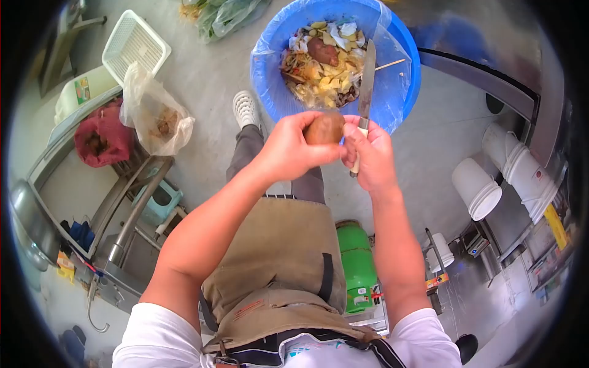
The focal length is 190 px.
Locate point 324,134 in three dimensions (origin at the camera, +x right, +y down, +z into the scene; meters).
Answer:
(0.039, -0.060, 0.249)

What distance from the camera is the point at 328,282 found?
396 mm

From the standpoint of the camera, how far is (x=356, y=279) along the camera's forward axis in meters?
1.089

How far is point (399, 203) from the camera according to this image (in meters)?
0.259

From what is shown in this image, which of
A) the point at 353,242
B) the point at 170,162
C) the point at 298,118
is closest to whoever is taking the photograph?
the point at 298,118

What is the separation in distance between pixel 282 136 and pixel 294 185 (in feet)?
1.319

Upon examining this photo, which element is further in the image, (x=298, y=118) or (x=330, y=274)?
(x=330, y=274)

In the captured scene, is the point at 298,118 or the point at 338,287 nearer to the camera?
the point at 298,118

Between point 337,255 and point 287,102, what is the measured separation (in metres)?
0.443

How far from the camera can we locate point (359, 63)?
0.490 m

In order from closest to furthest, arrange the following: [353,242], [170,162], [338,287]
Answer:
[338,287], [170,162], [353,242]

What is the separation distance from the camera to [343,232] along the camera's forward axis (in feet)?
4.110

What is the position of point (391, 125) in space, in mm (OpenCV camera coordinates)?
(260, -145, 451)

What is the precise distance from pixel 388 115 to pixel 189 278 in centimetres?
57.9

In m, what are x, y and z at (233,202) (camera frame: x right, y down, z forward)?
(-0.080, 0.030, 0.233)

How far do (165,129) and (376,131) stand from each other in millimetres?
998

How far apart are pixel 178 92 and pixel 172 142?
25.0 cm

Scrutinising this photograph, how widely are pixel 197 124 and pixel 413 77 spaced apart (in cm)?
92.6

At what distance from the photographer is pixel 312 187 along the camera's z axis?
0.595 metres

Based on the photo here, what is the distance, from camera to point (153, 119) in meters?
0.692

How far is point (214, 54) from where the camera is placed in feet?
2.077

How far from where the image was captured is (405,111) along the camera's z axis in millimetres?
420

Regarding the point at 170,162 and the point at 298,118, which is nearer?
the point at 298,118
